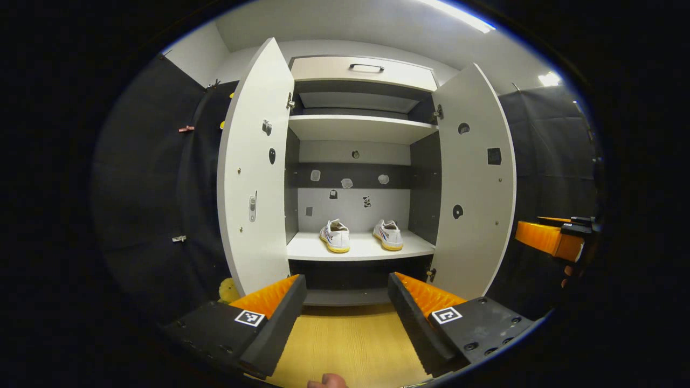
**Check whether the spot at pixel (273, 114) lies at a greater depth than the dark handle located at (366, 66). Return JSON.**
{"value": false}

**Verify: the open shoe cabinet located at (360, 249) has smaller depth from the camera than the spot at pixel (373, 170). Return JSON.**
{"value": true}

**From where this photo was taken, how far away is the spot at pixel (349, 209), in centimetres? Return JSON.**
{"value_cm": 73.4}

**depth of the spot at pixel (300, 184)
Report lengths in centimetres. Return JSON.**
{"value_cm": 71.2}

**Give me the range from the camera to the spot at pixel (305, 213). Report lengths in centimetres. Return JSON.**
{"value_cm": 72.1}

